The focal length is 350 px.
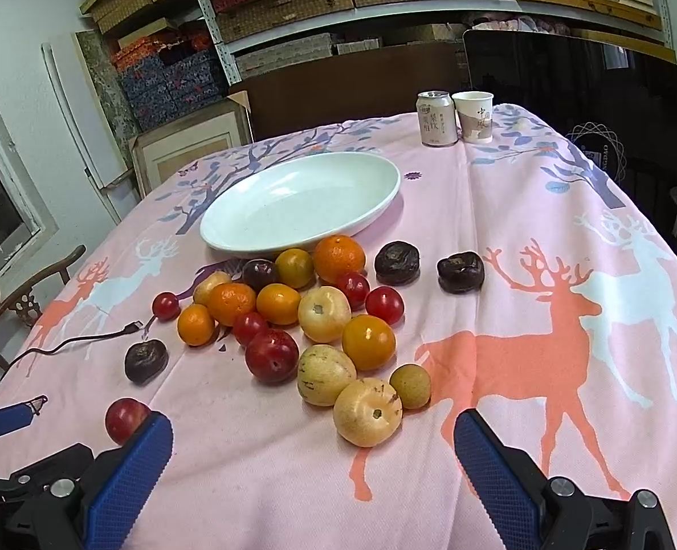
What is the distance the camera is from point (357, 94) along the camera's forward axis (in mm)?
1212

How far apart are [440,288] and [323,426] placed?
0.497 feet

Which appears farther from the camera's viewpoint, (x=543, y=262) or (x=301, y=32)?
(x=301, y=32)

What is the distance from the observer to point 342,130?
715mm

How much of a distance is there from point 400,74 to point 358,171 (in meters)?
0.92

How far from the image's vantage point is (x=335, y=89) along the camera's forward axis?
3.978ft

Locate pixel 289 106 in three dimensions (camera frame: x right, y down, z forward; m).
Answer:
(-0.180, -0.673, 1.269)

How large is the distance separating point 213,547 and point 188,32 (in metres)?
2.04

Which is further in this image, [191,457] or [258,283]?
[258,283]

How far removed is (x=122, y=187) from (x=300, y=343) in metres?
1.63

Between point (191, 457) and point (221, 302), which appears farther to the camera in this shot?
point (221, 302)

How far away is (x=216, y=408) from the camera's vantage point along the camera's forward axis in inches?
9.49

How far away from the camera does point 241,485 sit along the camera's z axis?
184 mm

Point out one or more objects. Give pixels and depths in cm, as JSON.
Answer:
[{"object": "yellow fruit", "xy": [367, 411], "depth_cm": 18.7}]

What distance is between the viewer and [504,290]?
27.1 centimetres

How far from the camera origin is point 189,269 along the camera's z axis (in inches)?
16.48

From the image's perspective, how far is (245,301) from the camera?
29.1 centimetres

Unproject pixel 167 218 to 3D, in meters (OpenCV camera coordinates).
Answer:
(-0.303, -0.108, 0.571)
